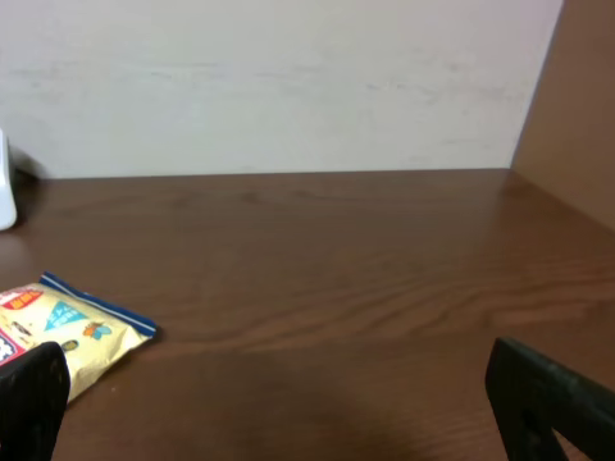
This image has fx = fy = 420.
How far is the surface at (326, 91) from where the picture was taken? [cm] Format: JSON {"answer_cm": 59}
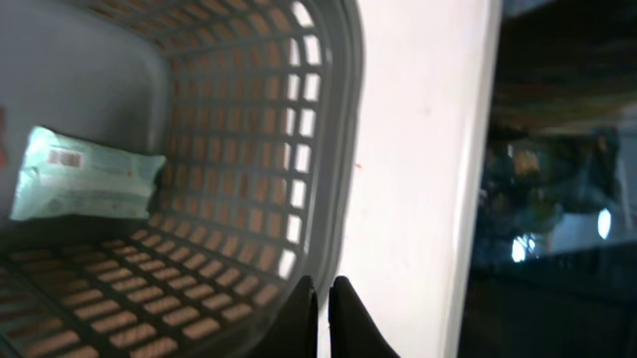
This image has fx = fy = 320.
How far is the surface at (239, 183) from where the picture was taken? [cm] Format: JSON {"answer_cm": 36}
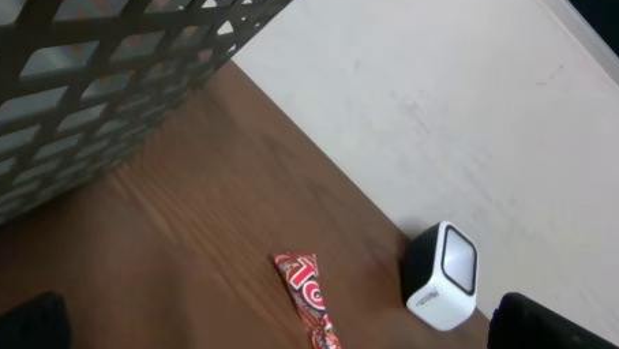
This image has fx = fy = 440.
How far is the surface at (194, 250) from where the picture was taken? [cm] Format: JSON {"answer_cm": 39}
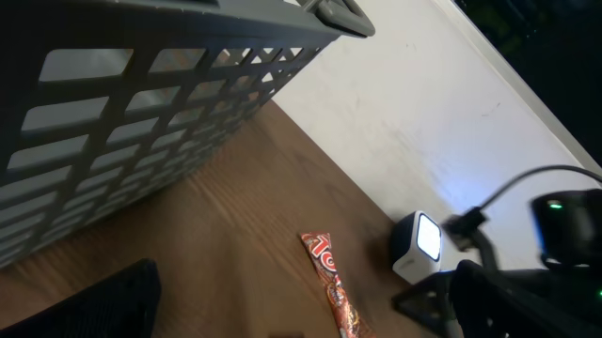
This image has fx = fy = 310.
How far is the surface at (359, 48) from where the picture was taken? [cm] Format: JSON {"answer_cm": 58}
